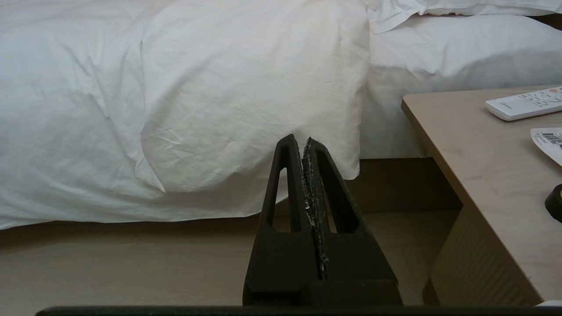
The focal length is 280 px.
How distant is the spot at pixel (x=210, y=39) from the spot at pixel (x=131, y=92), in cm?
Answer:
Roughly 21.6 centimeters.
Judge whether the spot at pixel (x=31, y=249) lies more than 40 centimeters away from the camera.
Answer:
Yes
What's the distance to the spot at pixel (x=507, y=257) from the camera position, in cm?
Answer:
27.4 centimeters.
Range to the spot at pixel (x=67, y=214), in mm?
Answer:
Close to 688 millimeters.
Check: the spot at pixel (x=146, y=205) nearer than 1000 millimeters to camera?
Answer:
Yes
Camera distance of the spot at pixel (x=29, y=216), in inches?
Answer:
About 27.4 inches.
